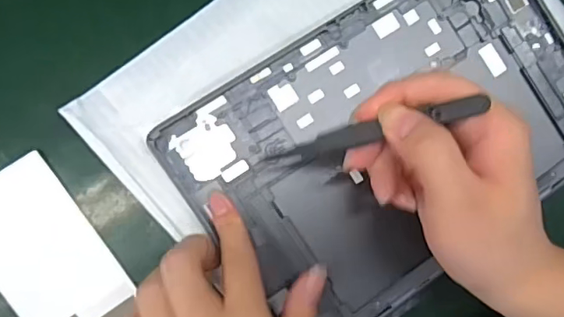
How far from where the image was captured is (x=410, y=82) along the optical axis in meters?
0.236

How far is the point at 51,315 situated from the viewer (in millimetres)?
316

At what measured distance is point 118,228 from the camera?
0.312m

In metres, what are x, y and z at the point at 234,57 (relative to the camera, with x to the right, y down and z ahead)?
(-0.027, -0.060, 0.318)

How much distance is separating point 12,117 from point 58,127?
0.086 ft

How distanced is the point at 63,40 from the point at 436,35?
0.220 metres

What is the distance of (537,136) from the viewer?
32.4cm

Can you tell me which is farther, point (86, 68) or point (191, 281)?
point (86, 68)

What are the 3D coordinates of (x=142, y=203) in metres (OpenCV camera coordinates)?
(-0.077, 0.026, 0.311)

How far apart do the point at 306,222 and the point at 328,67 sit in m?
0.095

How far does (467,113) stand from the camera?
0.226 m

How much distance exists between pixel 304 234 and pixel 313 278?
0.124ft

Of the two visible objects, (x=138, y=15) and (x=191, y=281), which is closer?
(x=191, y=281)

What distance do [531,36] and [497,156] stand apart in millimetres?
149

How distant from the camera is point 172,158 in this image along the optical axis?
12.28 inches

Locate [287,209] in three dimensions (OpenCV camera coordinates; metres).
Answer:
(0.005, 0.031, 0.316)

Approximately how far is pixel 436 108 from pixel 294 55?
0.115 meters

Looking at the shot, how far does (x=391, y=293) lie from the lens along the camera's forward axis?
0.312m

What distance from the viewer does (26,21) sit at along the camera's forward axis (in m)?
0.313

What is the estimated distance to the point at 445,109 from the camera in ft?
0.752
